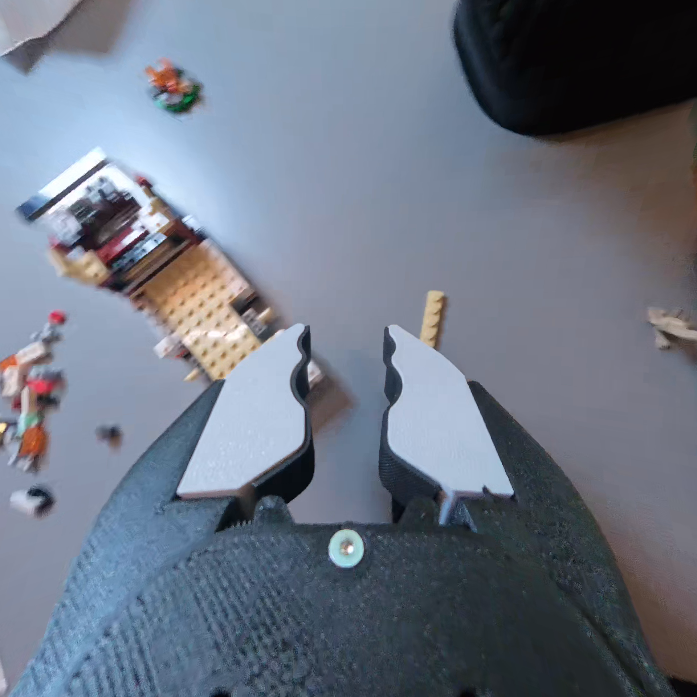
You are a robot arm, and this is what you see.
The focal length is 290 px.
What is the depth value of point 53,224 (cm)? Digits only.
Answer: 15
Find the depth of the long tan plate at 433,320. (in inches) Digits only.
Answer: 7
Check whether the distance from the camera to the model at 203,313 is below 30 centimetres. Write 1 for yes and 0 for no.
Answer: 1
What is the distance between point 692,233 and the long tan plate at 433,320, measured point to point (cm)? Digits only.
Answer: 17
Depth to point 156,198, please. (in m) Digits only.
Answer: 0.16
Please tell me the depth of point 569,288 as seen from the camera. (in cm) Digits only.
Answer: 18
